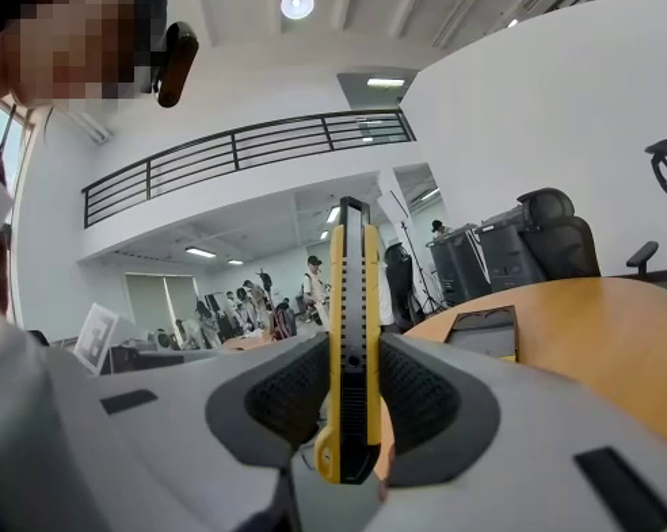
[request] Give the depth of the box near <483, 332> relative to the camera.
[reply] About 0.52 m from the camera.
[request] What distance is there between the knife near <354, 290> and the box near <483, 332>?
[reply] It comes to 0.63 m.
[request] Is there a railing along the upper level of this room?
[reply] Yes, a dark railing runs along the upper level.
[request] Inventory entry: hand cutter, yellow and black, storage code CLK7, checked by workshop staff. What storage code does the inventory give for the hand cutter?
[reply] The inventory gives the storage code as CLK7.
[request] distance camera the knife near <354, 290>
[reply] Somewhere near 0.12 m.
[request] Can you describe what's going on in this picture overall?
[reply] A gripper holds a yellow and black utility knife upright in front of the camera, inside a bright, white-walled room with a railed upper level. A round-edged wooden table and a black office chair are on the right, and several people are gathered in the background. Part of a person with a blurred-out face is close by at the upper left.
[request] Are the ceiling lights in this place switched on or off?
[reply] The ceiling lights that can be seen are switched on.
